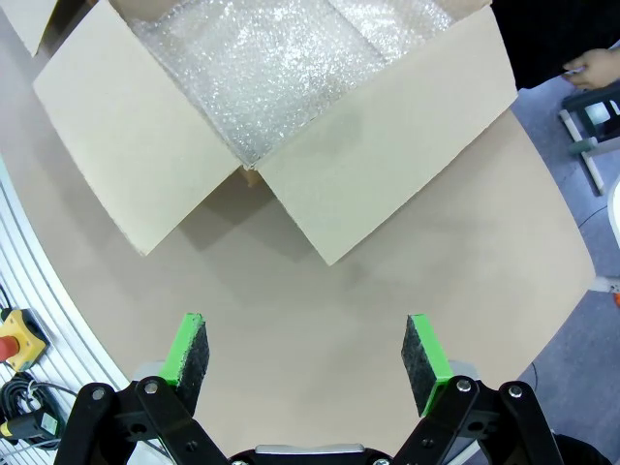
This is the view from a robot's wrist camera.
- What's the distance to the surface at (534, 104) from the camera position (cm)? Round it. Digits only.
= 135
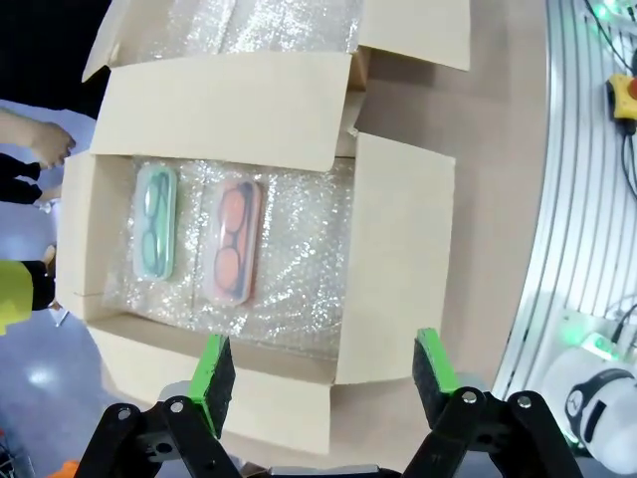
- What's the distance to the surface at (269, 68) from the camera position (cm)? Round it. Digits only.
= 36
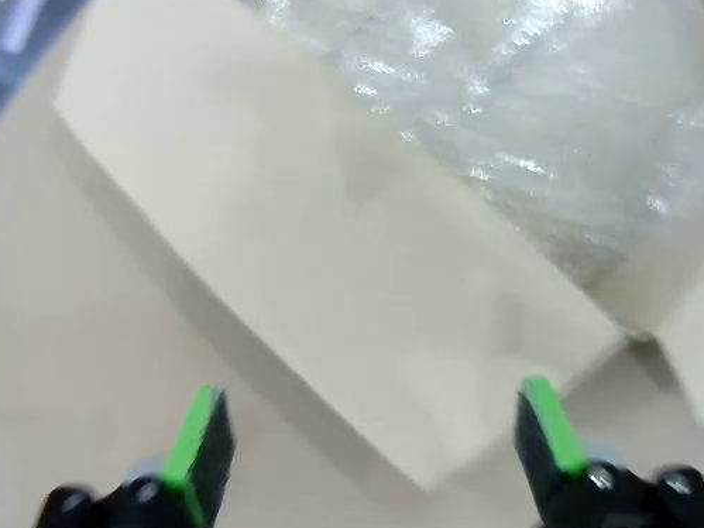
- What's the distance to the surface at (450, 373) from the camera position (cm)? Round it. Digits only.
= 22
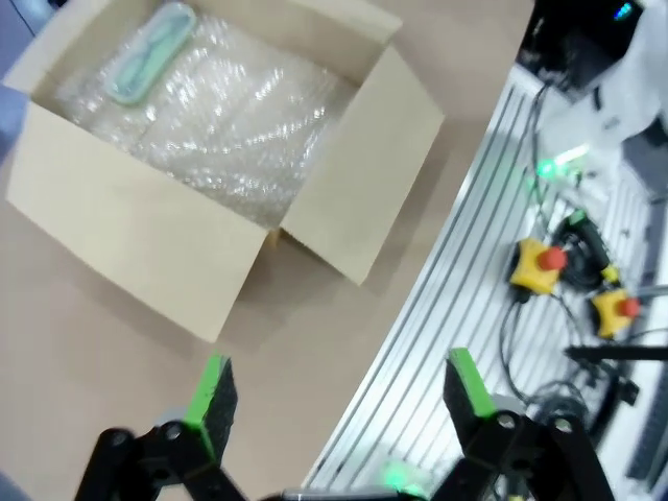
- What's the distance to the surface at (81, 406) from the camera position (cm)? Round it. Digits only.
= 37
